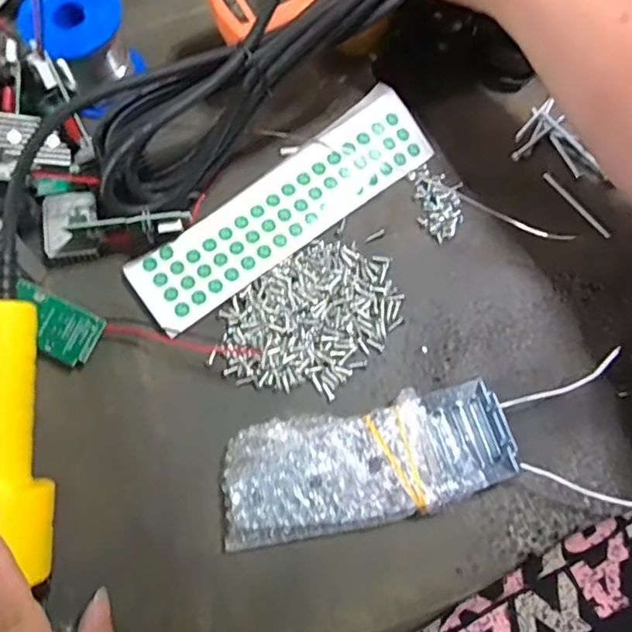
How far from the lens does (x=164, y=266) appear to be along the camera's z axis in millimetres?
376

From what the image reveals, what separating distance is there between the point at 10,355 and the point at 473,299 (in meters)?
0.279

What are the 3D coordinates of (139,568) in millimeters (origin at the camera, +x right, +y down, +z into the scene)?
(-100, 143, 327)

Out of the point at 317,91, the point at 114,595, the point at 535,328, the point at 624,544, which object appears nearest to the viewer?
the point at 624,544

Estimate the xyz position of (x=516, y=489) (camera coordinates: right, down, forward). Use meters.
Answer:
(0.119, 0.103, 0.342)

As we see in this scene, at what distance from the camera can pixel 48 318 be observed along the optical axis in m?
0.359

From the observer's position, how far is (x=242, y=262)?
14.70 inches

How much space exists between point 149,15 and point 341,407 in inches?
13.36

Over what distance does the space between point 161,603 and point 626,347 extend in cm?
31.6

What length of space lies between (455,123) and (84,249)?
269mm

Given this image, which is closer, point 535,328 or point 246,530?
point 246,530

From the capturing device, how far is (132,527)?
1.100 feet

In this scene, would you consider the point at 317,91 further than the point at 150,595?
Yes

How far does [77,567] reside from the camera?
0.328 metres

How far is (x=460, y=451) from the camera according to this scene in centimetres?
32.1

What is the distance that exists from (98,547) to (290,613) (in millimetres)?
115

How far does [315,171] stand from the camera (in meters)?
0.389

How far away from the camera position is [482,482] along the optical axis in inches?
12.46

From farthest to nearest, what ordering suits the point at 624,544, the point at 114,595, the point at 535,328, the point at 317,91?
the point at 317,91
the point at 535,328
the point at 114,595
the point at 624,544

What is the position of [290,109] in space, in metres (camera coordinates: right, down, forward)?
(-0.018, -0.150, 0.418)

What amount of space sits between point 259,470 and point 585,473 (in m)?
0.195

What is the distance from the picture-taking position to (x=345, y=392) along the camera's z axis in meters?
0.359
